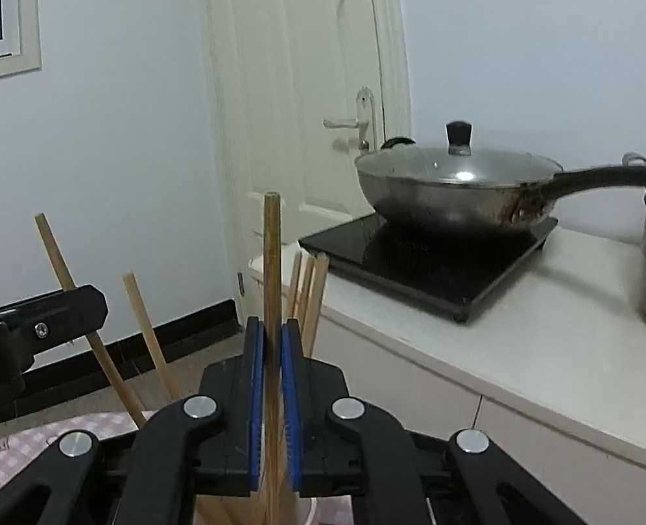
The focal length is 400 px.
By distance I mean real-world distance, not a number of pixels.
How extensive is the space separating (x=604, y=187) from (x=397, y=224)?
30.9 cm

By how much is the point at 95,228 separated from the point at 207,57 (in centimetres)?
83.9

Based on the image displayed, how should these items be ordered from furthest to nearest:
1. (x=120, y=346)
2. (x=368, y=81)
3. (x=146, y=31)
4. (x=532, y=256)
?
(x=120, y=346), (x=146, y=31), (x=368, y=81), (x=532, y=256)

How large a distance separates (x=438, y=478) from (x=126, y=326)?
1762 millimetres

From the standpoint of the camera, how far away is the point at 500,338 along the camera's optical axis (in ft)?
1.309

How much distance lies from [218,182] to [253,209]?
282 mm

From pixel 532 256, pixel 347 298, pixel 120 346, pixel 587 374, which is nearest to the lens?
pixel 587 374

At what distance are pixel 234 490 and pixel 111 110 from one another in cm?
158.5

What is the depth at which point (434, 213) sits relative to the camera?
1.585 ft

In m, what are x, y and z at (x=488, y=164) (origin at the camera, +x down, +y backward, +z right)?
(-0.143, -0.564, 0.257)

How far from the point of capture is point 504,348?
382 millimetres

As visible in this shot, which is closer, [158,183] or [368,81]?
[368,81]

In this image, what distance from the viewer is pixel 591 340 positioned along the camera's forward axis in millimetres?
368

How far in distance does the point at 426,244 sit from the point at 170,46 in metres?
1.397

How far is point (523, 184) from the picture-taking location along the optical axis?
1.388ft

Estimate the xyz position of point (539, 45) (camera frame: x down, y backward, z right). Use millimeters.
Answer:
(-385, -587, 418)

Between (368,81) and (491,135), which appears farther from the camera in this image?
(368,81)

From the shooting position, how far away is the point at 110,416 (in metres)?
0.391

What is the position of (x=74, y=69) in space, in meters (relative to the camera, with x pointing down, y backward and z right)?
(-0.709, -1.152, -0.904)

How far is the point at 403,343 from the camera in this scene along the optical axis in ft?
1.355

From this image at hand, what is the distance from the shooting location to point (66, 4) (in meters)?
1.038

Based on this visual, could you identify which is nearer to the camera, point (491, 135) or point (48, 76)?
point (491, 135)

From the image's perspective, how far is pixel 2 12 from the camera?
0.926m
